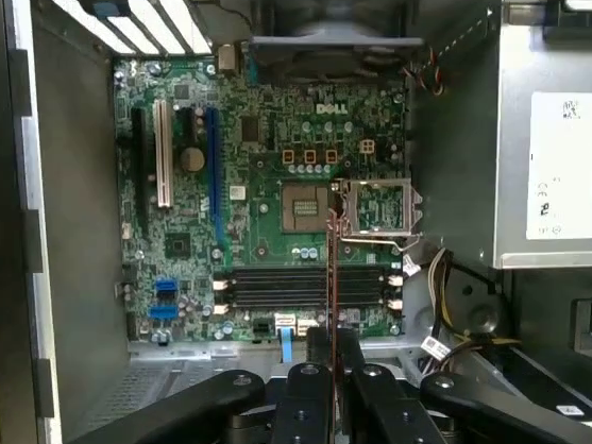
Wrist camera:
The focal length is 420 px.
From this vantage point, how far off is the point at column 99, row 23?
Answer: ~28.3 centimeters
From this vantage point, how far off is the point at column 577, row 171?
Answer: ~22.6 centimeters
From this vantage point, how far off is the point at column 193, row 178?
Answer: ~36.2 centimeters
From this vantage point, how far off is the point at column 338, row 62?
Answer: ~26.0 centimeters
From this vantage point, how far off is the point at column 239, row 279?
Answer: ~36.6 centimeters
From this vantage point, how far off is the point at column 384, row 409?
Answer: ~9.0 centimeters
